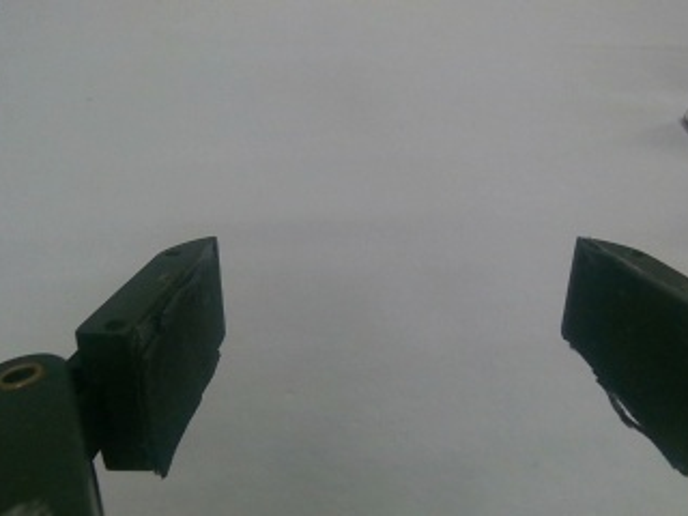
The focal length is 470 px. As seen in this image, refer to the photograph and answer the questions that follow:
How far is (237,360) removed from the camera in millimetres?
146

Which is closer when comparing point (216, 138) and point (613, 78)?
point (216, 138)

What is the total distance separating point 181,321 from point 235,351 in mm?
75

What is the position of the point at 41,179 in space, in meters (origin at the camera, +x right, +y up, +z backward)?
(-0.120, 0.031, -0.184)

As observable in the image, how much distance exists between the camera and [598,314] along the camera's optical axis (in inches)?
3.48

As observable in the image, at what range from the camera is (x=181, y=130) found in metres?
0.209

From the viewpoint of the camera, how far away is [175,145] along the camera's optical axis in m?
0.203

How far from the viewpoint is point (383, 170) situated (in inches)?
8.02

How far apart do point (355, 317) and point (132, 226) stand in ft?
0.296

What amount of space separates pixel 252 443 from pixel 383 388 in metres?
0.042

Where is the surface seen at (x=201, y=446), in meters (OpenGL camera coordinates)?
(-0.040, -0.053, -0.130)

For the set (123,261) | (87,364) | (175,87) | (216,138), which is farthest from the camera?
(175,87)

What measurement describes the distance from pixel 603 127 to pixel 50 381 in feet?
0.850

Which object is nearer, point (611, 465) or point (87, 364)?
point (87, 364)

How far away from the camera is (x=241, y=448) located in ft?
0.429

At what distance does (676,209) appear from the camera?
203 mm

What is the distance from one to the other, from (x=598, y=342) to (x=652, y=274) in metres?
0.017

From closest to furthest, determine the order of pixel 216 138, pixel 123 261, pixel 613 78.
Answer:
pixel 123 261 → pixel 216 138 → pixel 613 78

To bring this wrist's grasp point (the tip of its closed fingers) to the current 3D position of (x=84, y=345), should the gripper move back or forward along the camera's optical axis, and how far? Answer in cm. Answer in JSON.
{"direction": "back", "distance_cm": 4.8}

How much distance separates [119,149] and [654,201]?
0.771ft

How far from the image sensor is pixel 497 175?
0.681ft

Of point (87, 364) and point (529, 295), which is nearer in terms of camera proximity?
point (87, 364)

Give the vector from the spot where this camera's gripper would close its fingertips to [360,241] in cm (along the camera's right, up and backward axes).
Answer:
(-0.4, 0.8, -6.7)

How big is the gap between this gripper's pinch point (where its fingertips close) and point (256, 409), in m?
0.062

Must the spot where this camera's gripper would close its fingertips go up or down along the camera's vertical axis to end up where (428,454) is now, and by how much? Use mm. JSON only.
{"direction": "down", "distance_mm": 54}

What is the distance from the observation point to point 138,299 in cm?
7.1

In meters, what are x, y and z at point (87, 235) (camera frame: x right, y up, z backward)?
(-0.094, 0.008, -0.170)
